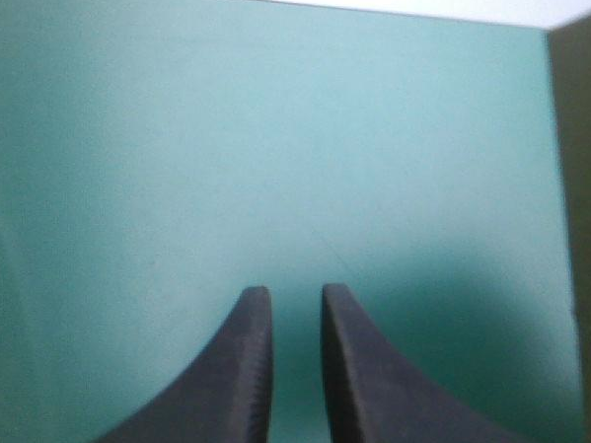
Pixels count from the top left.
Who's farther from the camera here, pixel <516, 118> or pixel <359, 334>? pixel <516, 118>
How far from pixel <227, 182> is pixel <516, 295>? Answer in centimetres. 26.8 centimetres
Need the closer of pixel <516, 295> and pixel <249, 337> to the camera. pixel <249, 337>
